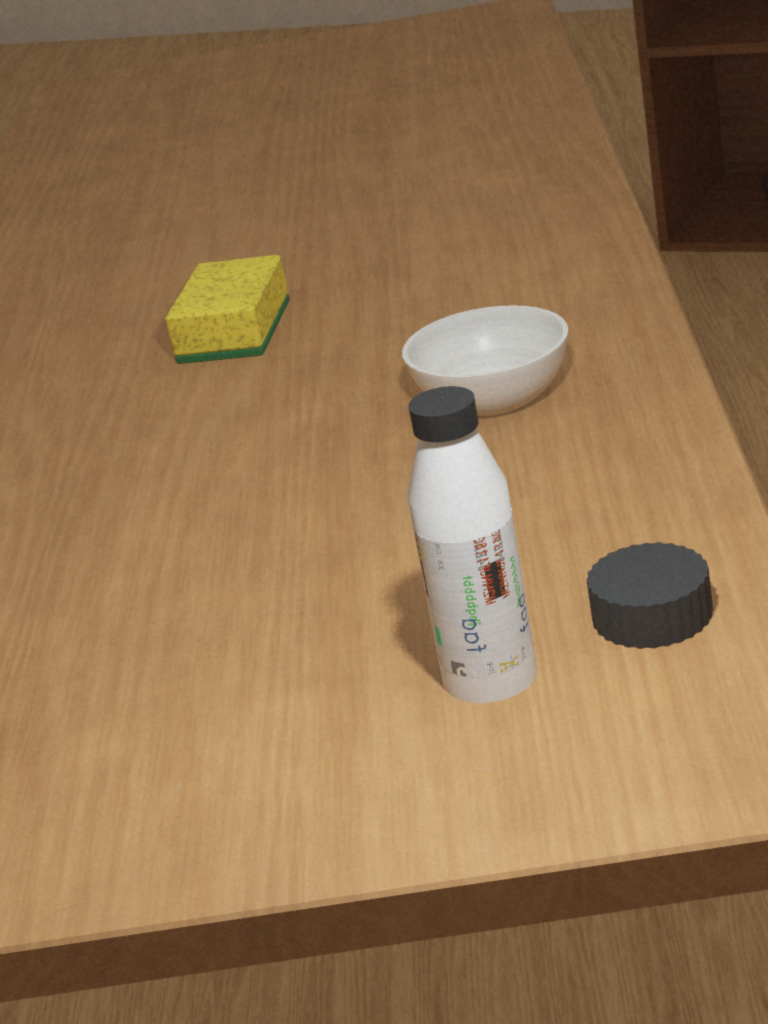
- Tell me the distance from the viewpoint to the cap located at x=650, y=595. Measure in feet.
- Approximately 2.9 ft
- Let me know the depth of pixel x=124, y=267. Measure in feet.
- Approximately 4.9 ft
- which is nearer, the bottle located at x=468, y=552 or pixel x=640, y=119
- The bottle located at x=468, y=552
